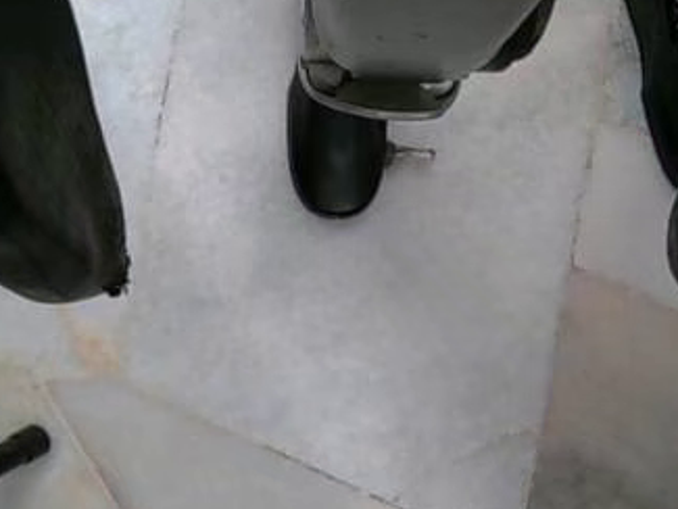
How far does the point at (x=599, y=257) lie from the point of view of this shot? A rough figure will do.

approx. 62 cm

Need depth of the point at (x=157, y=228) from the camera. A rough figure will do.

approx. 61 cm

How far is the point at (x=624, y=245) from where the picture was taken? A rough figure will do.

approx. 62 cm

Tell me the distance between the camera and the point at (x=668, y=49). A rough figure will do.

approx. 60 cm

